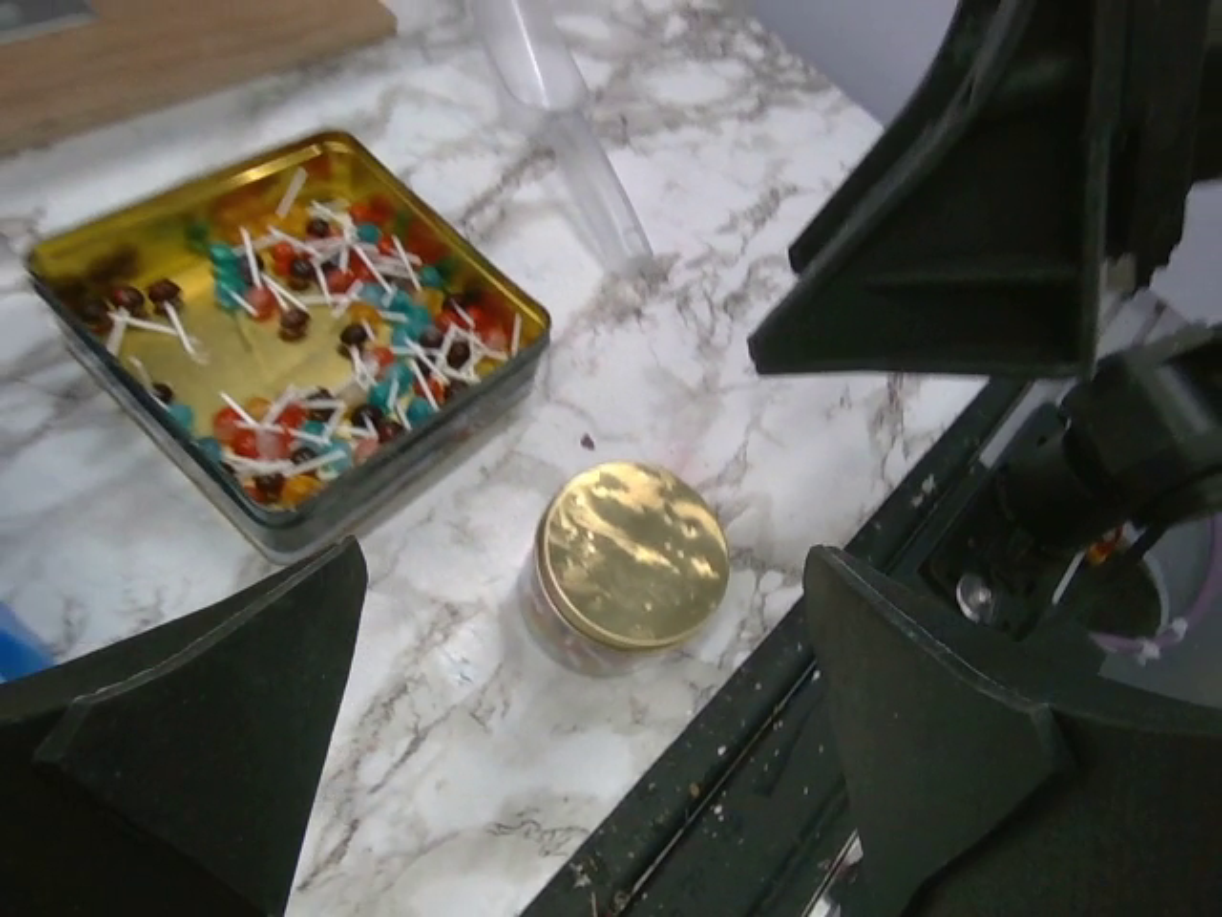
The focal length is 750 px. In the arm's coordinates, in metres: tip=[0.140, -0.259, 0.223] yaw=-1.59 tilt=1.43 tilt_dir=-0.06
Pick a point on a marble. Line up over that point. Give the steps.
Marble: pixel (478, 759)
Where the gripper would land: (466, 755)
Offset right in the image ≈ 0.005 m
Offset up in the image ≈ -0.001 m
Image right, in the arm's axes = (cos(yaw), sin(yaw)) = (cos(-1.59), sin(-1.59)) = (-0.019, -1.000)
Image up, in the arm's axes = (-sin(yaw), cos(yaw)) = (1.000, -0.019)
Move = offset right × image right + offset up × image up = 0.005 × (-0.019, -1.000) + (-0.001) × (1.000, -0.019) = (-0.001, -0.005) m
Goal = tip + move = (0.140, -0.259) + (-0.001, -0.005) = (0.139, -0.264) m
Distance to move = √((-0.001)² + (-0.005)²) = 0.005 m
Lined up to begin with (within 0.02 m)? 0.005 < 0.02, so yes
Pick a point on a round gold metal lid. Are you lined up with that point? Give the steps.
Round gold metal lid: pixel (634, 558)
Where the gripper would land: (466, 755)
Offset right in the image ≈ 0.055 m
Offset up in the image ≈ 0.069 m
Image right, in the arm's axes = (cos(yaw), sin(yaw)) = (cos(-1.59), sin(-1.59)) = (-0.019, -1.000)
Image up, in the arm's axes = (-sin(yaw), cos(yaw)) = (1.000, -0.019)
Move = offset right × image right + offset up × image up = 0.055 × (-0.019, -1.000) + 0.069 × (1.000, -0.019) = (0.068, -0.056) m
Goal = tip + move = (0.140, -0.259) + (0.068, -0.056) = (0.208, -0.315) m
Distance to move = √(0.068² + (-0.056)²) = 0.088 m
Lined up (within 0.02 m)? 0.088 ≥ 0.02, so no
